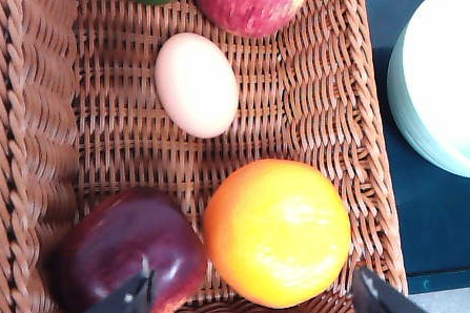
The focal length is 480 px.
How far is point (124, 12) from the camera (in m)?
0.285
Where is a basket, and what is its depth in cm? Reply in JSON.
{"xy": [80, 124], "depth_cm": 26.3}
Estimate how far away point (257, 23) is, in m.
0.275
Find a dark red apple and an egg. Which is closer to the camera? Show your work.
Dark red apple: at (136, 224), depth ≈ 20.7 cm
Egg: at (197, 89), depth ≈ 25.1 cm
Comparison: 20.7 < 25.1
Closer to the camera: dark red apple
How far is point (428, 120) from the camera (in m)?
0.298
